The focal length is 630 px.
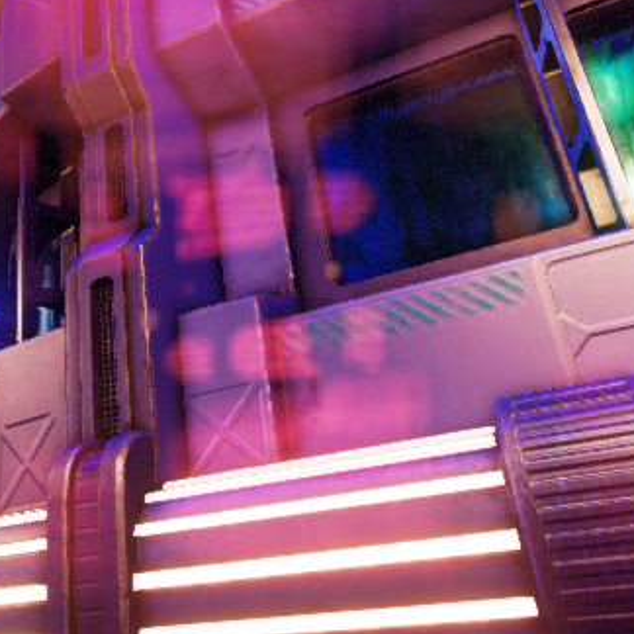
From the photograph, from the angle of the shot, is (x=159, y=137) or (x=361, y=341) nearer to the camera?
(x=361, y=341)

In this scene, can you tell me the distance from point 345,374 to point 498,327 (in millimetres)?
616

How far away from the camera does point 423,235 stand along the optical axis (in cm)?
340

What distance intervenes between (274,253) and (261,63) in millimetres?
1119

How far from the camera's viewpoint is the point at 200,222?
3266mm

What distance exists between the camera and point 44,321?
4.46 meters

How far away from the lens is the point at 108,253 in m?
2.63

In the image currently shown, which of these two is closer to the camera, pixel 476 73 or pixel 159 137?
pixel 159 137

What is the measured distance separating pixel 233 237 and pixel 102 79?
41.5 inches

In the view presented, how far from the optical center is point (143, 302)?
2.53 meters

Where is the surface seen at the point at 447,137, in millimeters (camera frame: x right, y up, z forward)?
(698, 992, 3496)

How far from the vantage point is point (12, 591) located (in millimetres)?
2199

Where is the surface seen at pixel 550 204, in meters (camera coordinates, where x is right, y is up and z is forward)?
(1.14, 0.57, 3.23)

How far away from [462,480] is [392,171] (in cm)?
214

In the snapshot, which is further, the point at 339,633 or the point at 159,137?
the point at 159,137

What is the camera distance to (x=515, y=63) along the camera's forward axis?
3.48 m

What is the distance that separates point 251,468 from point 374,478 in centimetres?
51

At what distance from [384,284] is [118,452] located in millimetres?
1604

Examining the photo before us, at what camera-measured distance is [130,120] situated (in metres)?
2.99

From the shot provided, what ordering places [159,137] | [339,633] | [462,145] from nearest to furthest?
[339,633] → [159,137] → [462,145]

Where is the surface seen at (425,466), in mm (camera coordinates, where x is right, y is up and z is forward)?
(314, -443, 1937)

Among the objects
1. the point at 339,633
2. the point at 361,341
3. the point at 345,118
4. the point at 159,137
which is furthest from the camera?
the point at 345,118

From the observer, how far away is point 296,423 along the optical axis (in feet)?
8.57
